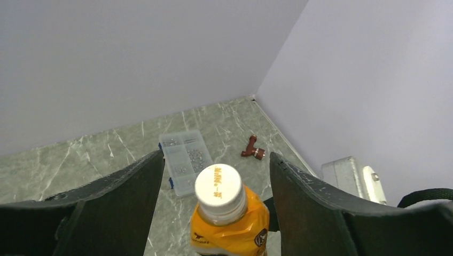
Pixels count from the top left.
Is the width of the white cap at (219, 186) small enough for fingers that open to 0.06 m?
yes
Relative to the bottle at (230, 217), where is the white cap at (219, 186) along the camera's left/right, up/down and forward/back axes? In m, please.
left by 0.007 m, up by 0.021 m and back by 0.006 m
